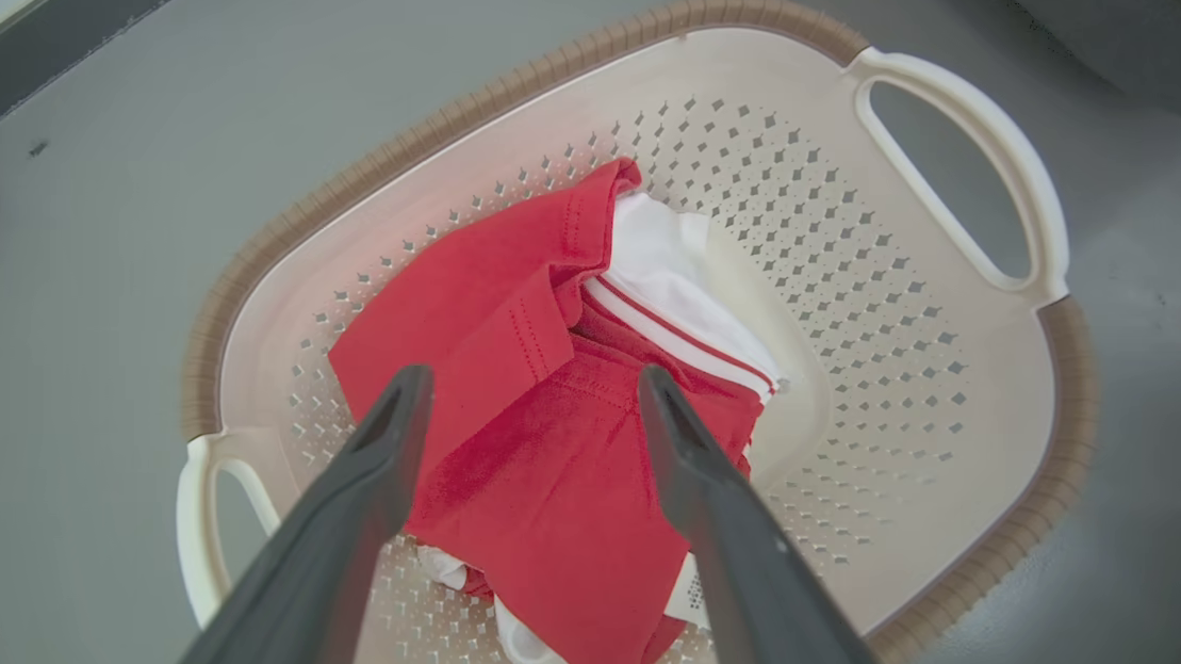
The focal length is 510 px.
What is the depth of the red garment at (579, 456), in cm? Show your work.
Physical size: about 19.3 cm
Edges: (459, 230), (675, 637)
Size in the image = sqrt((675 - 459)^2 + (637 - 230)^2) = 461 px
Distance = focal length * physical size / size in the image = 510 * 19.3 / 461 = 21.4 cm
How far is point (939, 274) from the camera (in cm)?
20.5
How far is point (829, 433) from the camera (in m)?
0.28
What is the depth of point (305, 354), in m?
0.21
